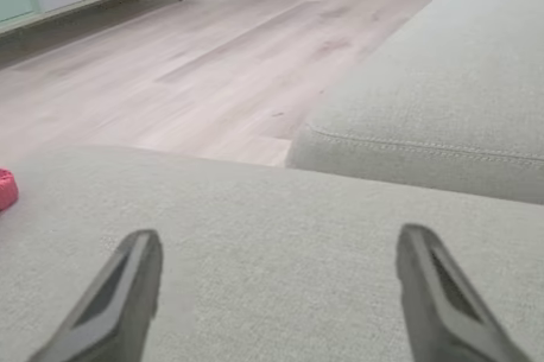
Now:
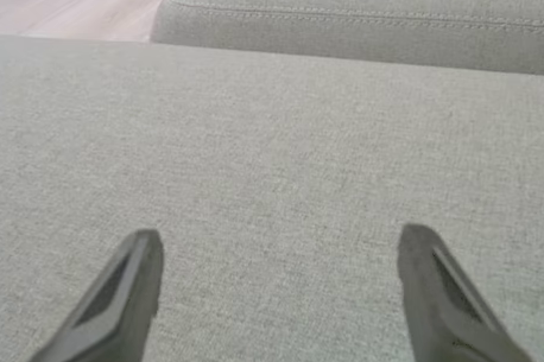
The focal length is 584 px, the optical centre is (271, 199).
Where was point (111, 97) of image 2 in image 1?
[300, 223]
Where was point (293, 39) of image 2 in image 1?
[425, 170]
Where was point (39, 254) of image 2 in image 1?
[280, 355]
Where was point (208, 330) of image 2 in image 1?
out of view
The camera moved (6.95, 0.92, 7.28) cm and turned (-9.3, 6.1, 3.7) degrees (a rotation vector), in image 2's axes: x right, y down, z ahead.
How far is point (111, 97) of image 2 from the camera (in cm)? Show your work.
Same point in image 1: (300, 223)
Lens distortion: small
With the camera's turn undone = (300, 223) rotated by (9.3, -6.1, -3.7) degrees = (236, 128)
Shift in x = 236 - 111 = 125 px
Pixels from centre = 236 - 271 = -35 px
Depth = (focal length × move right - pixels from centre × move ahead) / shift = (584 × 6.95 - (-35) × 7.28) / 125 = (4058.8 - (-254.8)) / 125 = 4313.6 / 125 = 34.5 cm
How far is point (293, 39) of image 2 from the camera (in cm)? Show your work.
Same point in image 1: (425, 170)
Lens distortion: small
With the camera's turn undone = (425, 170) rotated by (9.3, -6.1, -3.7) degrees = (357, 67)
Shift in x = 357 - 293 = 64 px
Pixels from centre = 357 - 271 = 86 px
Depth = (focal length × move right - pixels from centre × move ahead) / shift = (584 × 6.95 - 86 × 7.28) / 64 = (4058.8 - 626.08) / 64 = 3432.72 / 64 = 53.6 cm
